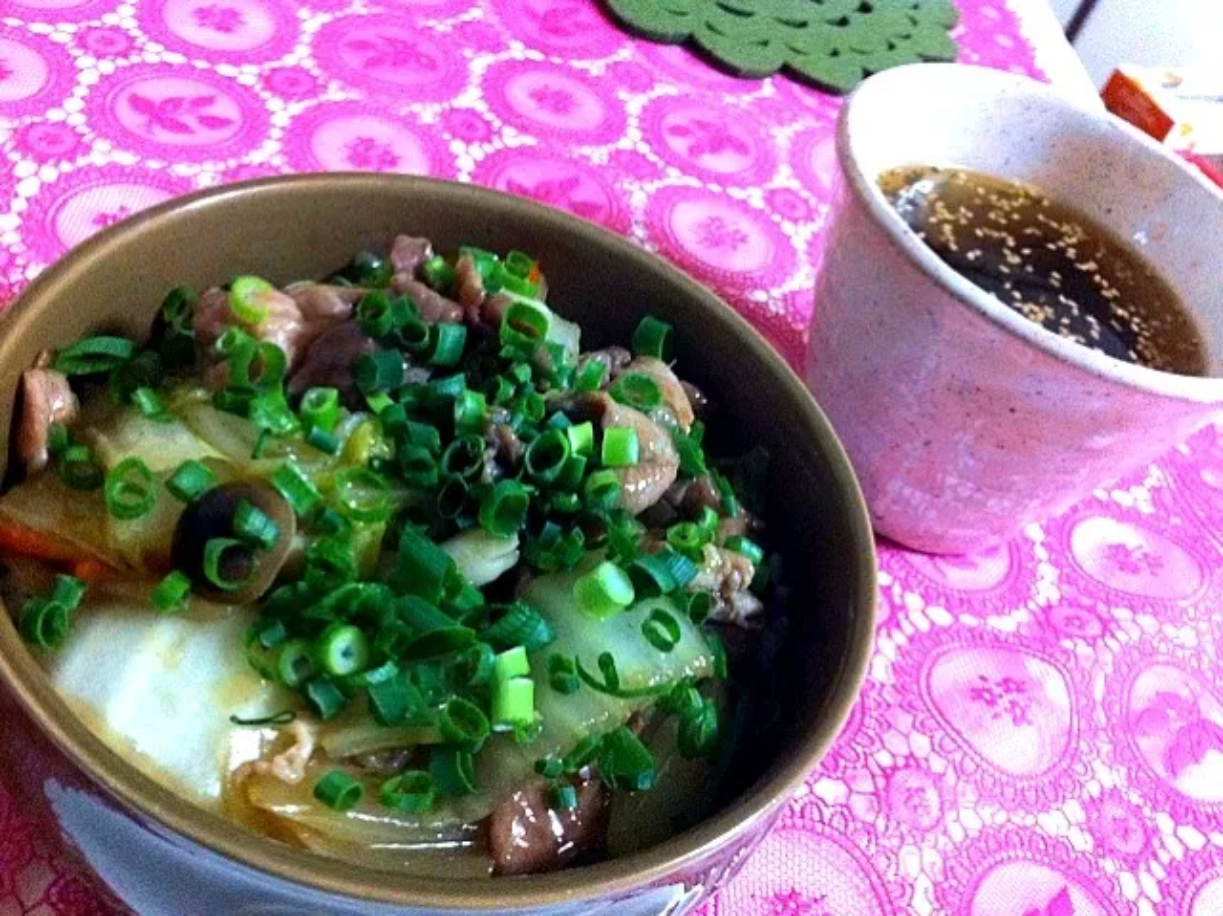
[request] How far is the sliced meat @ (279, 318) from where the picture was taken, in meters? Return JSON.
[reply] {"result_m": 0.337}
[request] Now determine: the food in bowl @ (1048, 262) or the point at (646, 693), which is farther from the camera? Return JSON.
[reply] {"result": "food in bowl @ (1048, 262)"}
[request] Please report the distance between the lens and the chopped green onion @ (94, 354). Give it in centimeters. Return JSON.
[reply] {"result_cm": 32.5}
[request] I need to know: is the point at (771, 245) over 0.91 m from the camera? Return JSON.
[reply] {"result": false}
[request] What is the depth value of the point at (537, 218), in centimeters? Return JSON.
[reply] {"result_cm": 36.4}
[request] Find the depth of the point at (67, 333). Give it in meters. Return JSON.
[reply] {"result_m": 0.323}
